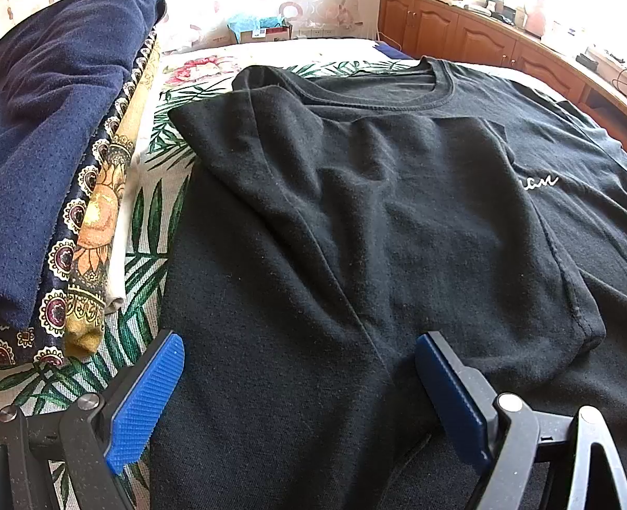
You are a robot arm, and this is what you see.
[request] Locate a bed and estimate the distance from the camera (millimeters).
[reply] (150, 235), 149 millimetres
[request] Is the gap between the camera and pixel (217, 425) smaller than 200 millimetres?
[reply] yes
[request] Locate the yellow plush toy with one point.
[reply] yellow plush toy not visible
